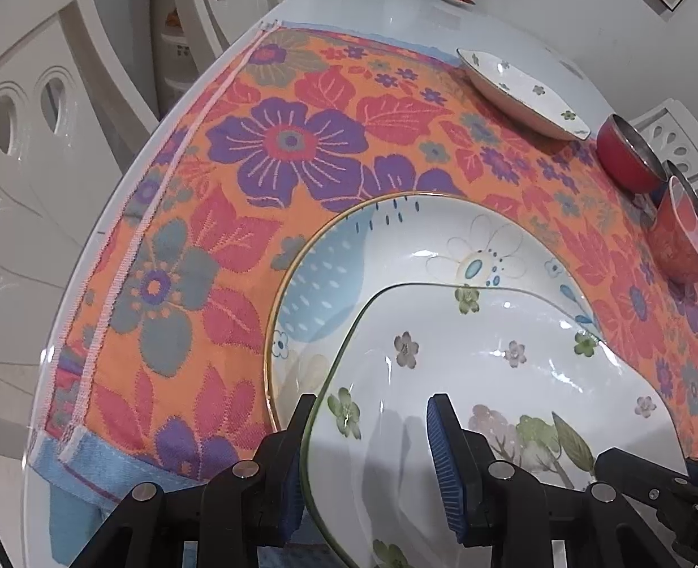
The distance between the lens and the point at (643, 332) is 0.235 meters.
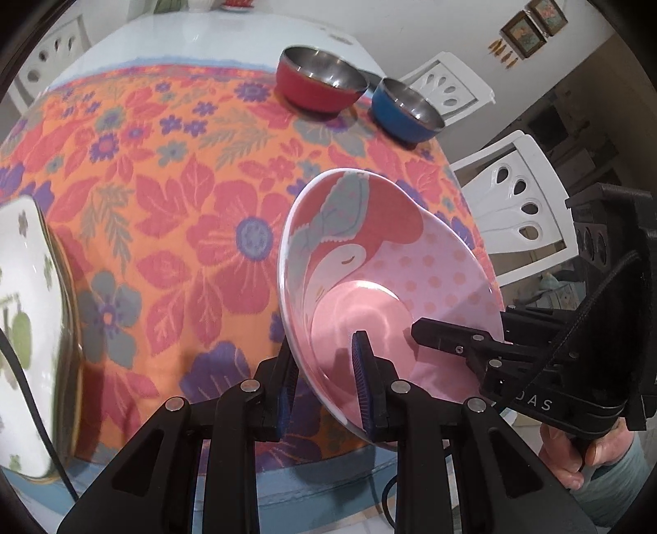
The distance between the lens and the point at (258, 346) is 0.162 meters.
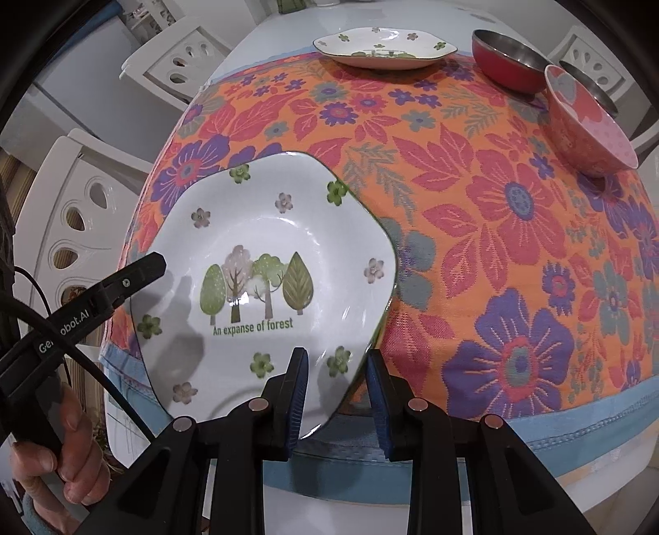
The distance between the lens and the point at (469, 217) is 0.167 meters.
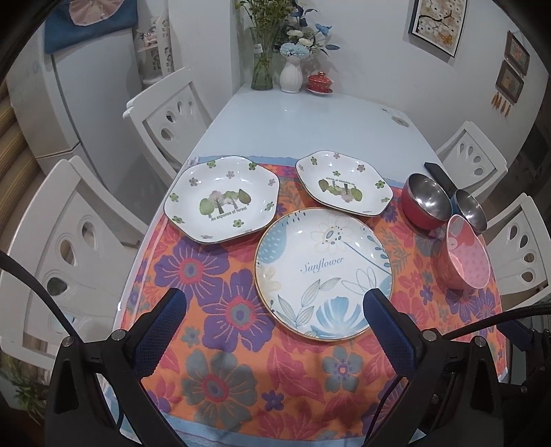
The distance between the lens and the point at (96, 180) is 0.298 meters.
